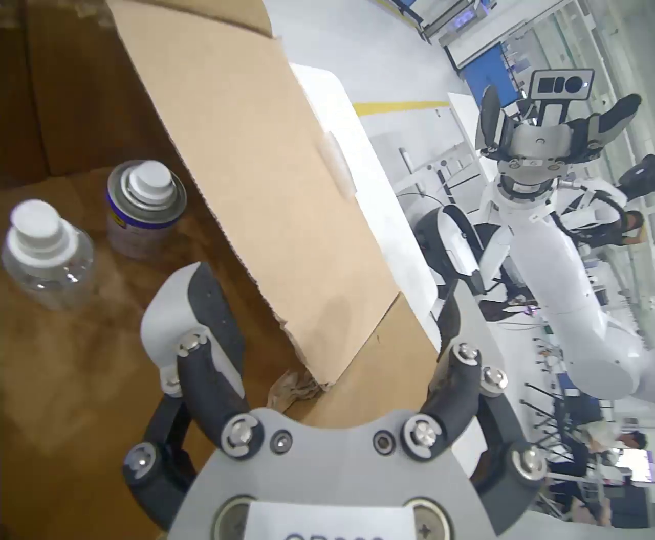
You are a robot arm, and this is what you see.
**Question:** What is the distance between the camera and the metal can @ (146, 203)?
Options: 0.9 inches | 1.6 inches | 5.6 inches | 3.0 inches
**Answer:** 5.6 inches

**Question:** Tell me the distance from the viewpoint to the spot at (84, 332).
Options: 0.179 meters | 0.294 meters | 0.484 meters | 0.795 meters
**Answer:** 0.179 meters

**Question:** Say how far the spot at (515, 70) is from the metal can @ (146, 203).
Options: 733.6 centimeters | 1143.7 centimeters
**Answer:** 733.6 centimeters

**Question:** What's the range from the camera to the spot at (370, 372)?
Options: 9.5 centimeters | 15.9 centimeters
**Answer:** 15.9 centimeters

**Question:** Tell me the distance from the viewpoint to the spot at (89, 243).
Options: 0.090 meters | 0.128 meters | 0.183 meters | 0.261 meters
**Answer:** 0.128 meters

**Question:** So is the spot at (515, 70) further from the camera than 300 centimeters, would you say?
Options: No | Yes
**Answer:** Yes

